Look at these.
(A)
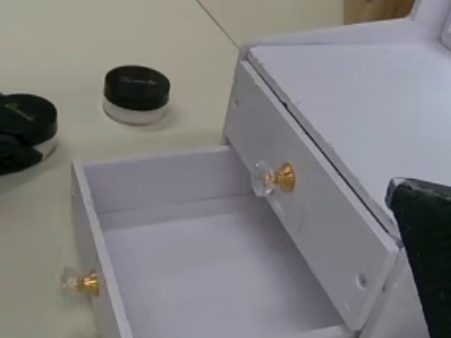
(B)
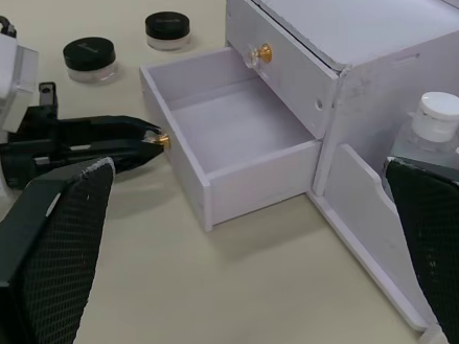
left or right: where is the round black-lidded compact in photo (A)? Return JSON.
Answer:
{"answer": "left"}
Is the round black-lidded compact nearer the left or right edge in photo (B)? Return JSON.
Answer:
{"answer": "left"}
